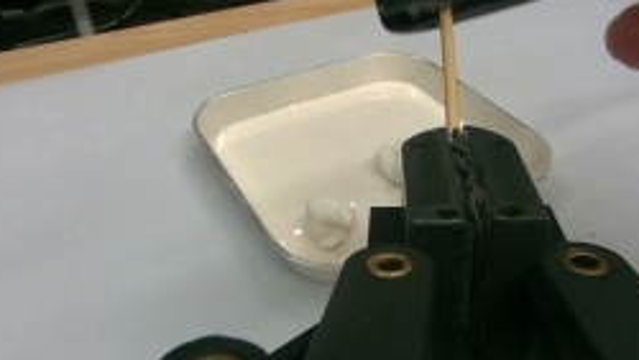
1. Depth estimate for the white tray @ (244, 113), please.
The white tray @ (244, 113) sits 12.9 inches from the camera.
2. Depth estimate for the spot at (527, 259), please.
The spot at (527, 259) sits 2.9 inches from the camera.
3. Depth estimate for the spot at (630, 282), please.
The spot at (630, 282) sits 2.5 inches from the camera.
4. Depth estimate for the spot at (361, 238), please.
The spot at (361, 238) sits 9.9 inches from the camera.
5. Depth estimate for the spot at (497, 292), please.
The spot at (497, 292) sits 3.0 inches from the camera.
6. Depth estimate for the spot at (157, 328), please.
The spot at (157, 328) sits 8.9 inches from the camera.
